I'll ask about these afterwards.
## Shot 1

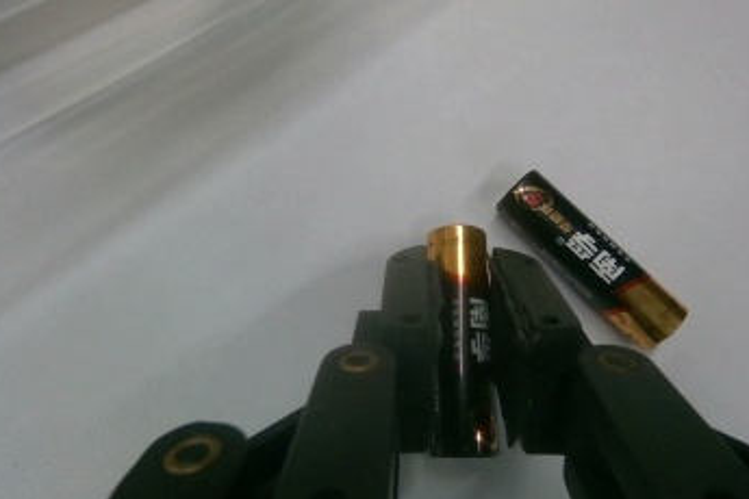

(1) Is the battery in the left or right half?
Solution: Right
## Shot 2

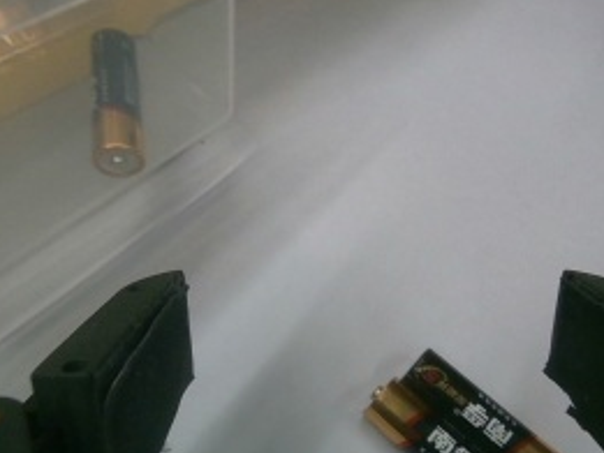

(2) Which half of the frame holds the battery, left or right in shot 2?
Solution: Left
